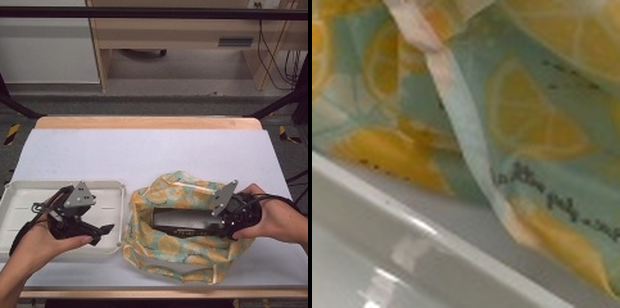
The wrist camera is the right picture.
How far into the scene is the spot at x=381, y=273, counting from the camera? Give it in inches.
8.0
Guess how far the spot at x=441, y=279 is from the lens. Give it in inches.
7.5
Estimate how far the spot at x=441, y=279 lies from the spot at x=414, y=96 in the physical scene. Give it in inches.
2.3
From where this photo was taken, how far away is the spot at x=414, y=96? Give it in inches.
8.0
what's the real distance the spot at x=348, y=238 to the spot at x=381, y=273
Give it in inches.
0.6
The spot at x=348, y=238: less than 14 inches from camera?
yes
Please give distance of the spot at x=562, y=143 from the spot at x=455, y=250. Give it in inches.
1.6
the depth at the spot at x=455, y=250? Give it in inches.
6.8
